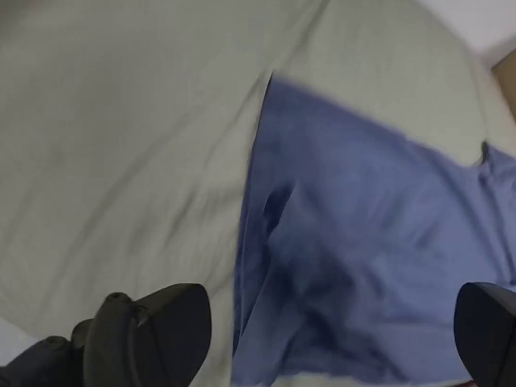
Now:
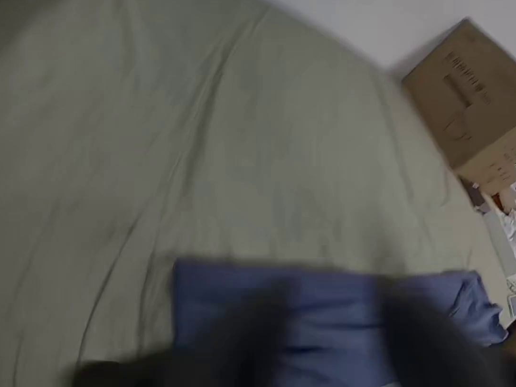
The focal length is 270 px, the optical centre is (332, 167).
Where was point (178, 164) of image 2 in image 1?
[282, 50]
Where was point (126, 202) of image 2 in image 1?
[226, 62]
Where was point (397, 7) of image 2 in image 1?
out of view
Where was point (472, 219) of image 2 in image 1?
out of view
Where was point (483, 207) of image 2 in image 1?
out of view
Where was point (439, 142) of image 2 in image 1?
out of view
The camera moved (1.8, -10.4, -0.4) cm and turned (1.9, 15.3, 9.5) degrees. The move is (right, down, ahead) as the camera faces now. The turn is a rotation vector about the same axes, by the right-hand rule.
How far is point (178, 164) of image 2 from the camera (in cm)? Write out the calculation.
Same point in image 1: (282, 50)
Lens distortion: too large to triangulate
Depth ≈ 26.8 cm
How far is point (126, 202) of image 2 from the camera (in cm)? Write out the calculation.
Same point in image 1: (226, 62)
Lens distortion: too large to triangulate
Depth ≈ 20.5 cm
